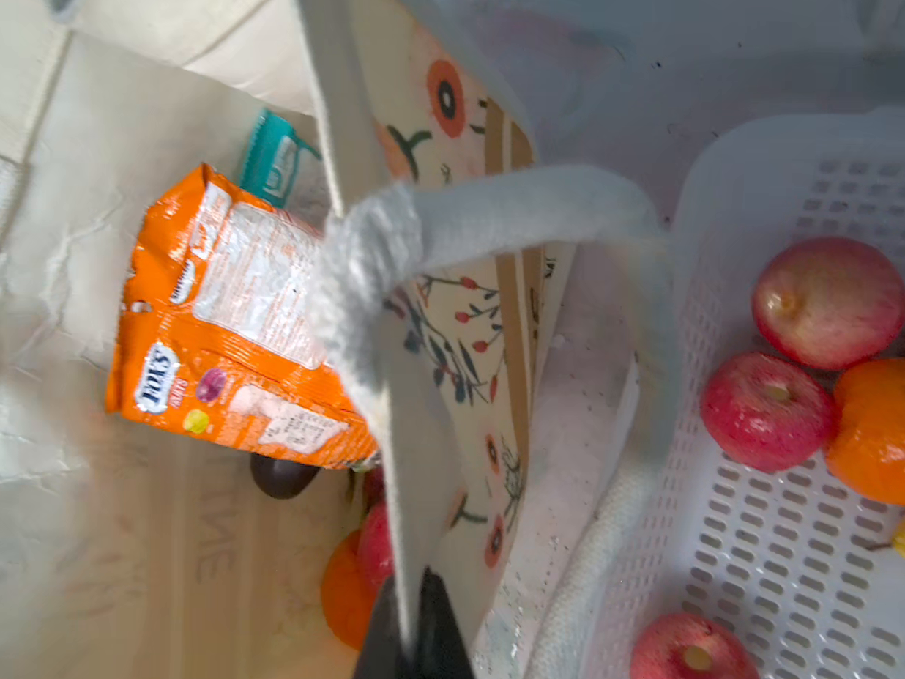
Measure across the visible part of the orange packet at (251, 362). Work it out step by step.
Actual span ≈ 11.0 cm
Edges: (232, 447), (286, 214)
Span in pixels = √((286 − 232)² + (447 − 214)²) = 239 px
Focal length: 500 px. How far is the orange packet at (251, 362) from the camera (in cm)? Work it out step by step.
Distance = focal length × actual span / span in pixels = 500 × 11.0 / 239 = 23.0 cm
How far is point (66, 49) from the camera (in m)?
0.172
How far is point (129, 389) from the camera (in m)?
0.221
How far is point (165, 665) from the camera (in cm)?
24.6
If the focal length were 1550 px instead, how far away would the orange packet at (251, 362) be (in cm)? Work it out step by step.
Distance = focal length × actual span / span in pixels = 1550 × 11.0 / 239 = 71.3 cm
